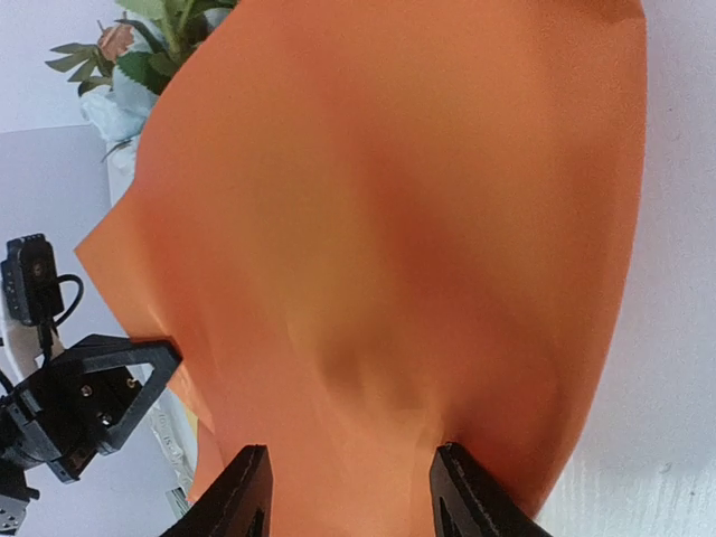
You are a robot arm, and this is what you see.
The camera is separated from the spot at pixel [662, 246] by 70 millimetres.
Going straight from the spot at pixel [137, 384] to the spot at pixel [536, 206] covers 245 millimetres.
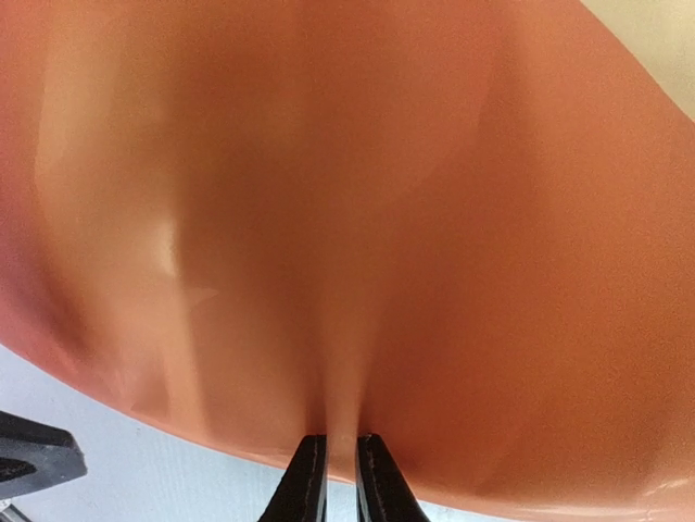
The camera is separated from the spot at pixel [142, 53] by 87 millimetres.
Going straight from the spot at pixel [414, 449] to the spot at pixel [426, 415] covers 11 millimetres.
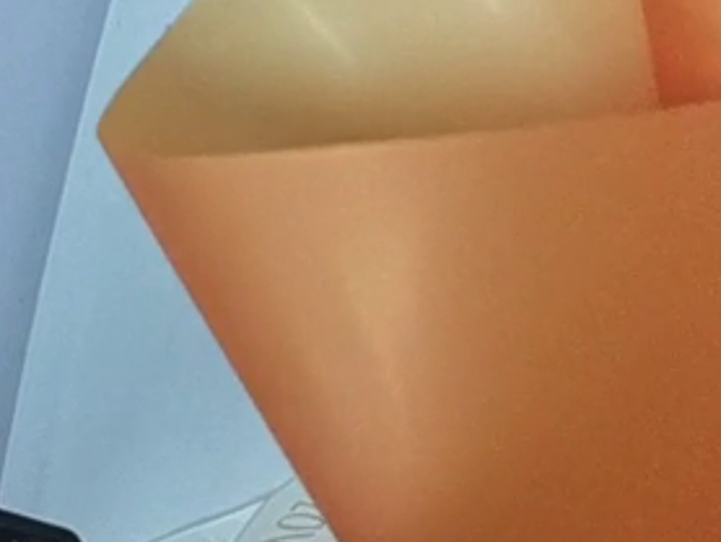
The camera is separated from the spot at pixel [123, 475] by 357 millimetres.
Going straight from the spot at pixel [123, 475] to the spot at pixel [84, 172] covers 205 millimetres.
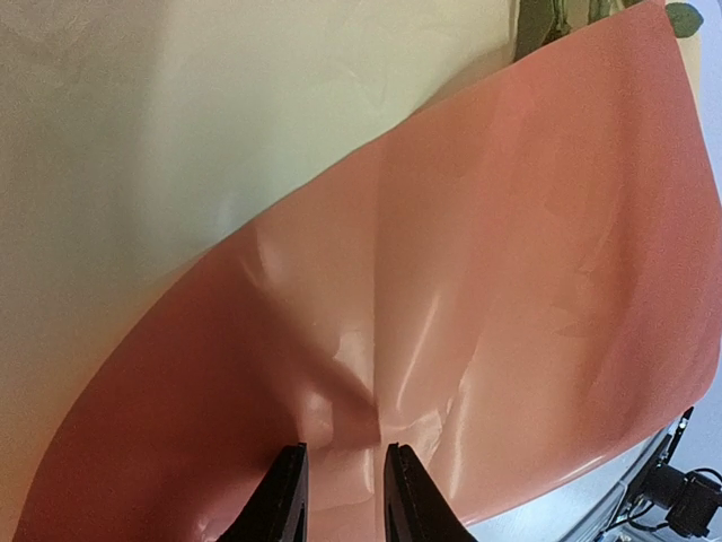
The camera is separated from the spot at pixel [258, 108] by 73 millimetres.
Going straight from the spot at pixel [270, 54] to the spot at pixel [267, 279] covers 48 millimetres.
